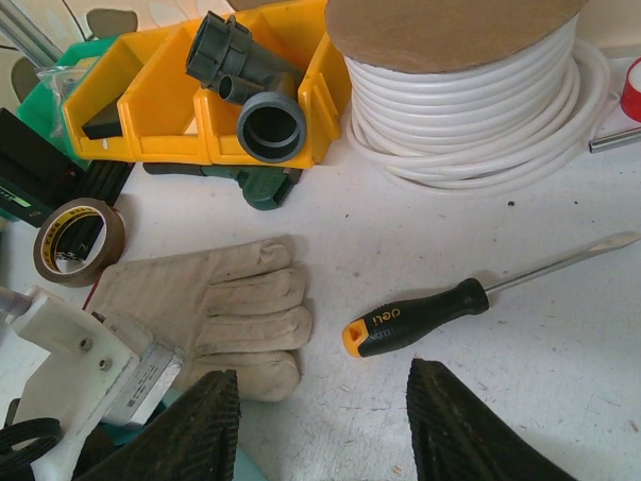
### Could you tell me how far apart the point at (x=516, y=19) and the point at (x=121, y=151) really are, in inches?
About 16.9 inches.

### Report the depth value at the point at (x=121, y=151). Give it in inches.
About 19.1 inches.

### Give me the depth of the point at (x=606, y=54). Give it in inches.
About 13.9 inches.

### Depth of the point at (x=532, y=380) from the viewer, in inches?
About 9.6 inches.

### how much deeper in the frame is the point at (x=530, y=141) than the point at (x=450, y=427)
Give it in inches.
About 9.0 inches.

